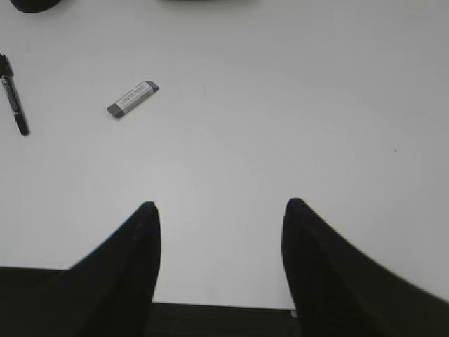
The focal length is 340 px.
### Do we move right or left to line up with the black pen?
left

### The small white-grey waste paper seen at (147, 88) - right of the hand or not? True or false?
False

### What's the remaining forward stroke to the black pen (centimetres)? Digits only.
34.0

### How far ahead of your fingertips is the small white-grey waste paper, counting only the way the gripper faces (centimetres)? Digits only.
30.2

